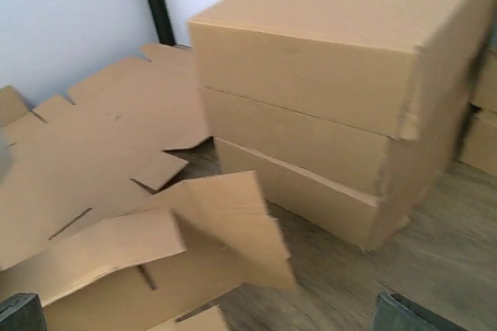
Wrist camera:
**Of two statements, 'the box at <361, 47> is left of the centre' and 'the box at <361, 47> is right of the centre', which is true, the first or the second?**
the second

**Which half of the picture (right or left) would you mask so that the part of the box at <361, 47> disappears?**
right

